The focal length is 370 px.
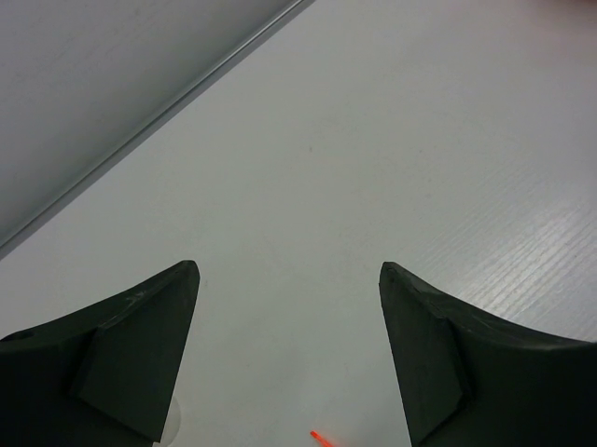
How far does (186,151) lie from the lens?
44.7 cm

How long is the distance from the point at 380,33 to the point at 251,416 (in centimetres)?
42.4

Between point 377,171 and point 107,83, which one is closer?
point 377,171

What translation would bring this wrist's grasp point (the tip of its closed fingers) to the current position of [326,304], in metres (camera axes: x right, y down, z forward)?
(0.029, 0.051, 0.172)

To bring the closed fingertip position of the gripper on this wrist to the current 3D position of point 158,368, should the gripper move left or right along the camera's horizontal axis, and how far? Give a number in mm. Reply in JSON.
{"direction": "left", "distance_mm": 38}

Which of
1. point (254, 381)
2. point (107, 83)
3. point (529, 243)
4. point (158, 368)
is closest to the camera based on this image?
point (158, 368)

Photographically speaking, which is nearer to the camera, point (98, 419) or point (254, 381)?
point (98, 419)

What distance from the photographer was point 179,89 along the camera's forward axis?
523 mm

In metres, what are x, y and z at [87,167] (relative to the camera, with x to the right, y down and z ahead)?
(-0.309, -0.089, 0.522)

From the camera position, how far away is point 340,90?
406mm

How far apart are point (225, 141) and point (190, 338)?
22.6 centimetres

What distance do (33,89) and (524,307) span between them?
0.564m

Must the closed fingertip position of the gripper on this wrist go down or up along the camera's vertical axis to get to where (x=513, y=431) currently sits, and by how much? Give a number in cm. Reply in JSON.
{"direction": "down", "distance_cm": 1.9}

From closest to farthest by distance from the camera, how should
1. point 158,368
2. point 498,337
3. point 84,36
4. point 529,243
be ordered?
point 498,337 < point 158,368 < point 529,243 < point 84,36

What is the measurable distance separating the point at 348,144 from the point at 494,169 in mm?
139

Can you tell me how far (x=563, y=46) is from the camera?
0.341 meters

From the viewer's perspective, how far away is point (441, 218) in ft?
1.041

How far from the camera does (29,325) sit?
0.422 metres

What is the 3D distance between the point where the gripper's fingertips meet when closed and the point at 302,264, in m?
0.194

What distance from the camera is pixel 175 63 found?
1.643 feet

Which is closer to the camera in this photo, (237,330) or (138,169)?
(237,330)

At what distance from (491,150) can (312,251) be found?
0.186m

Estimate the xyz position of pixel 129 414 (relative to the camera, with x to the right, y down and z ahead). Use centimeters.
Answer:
(-4.4, 4.8, 9.2)

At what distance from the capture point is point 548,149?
0.310 meters

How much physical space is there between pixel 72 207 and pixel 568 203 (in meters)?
0.548

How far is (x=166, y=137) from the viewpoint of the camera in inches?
18.41

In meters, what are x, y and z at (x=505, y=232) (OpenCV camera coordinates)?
(0.167, 0.003, 0.296)
